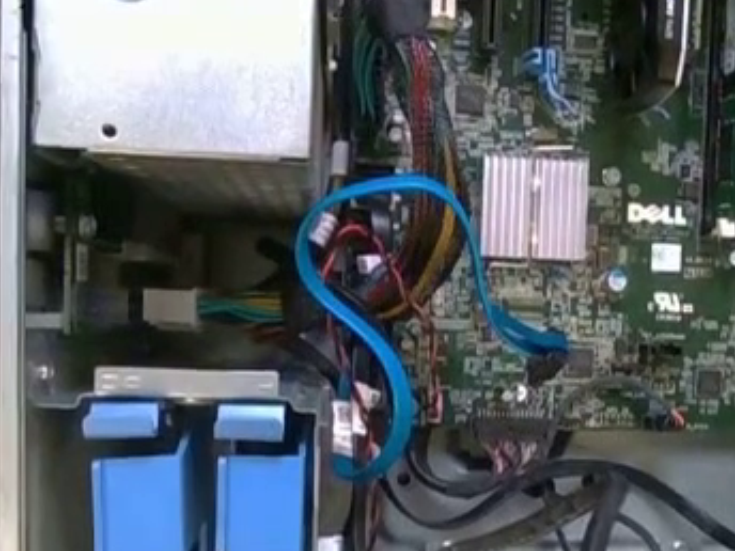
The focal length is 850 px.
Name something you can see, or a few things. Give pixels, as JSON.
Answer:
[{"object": "blue cable", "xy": [368, 334]}]

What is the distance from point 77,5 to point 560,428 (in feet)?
0.792

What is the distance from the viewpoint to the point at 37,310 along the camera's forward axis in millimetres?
211

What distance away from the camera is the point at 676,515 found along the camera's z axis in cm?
35.8

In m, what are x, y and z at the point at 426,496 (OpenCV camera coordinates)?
(0.025, 0.094, 0.350)

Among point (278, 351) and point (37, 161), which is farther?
point (278, 351)

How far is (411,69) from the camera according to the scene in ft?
0.917

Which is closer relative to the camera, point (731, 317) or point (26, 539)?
point (26, 539)

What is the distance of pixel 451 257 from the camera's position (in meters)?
0.289

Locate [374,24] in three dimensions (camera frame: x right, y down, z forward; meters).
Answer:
(0.003, -0.083, 0.292)

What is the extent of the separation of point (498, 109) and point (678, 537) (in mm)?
201

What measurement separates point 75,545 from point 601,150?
24.8 cm

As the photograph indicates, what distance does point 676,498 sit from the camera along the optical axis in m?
0.353

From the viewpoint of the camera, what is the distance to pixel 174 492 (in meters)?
0.207

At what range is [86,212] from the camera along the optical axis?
0.748ft

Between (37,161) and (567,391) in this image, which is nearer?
(37,161)

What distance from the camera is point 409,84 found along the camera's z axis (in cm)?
28.1

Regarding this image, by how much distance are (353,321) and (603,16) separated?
0.190 meters
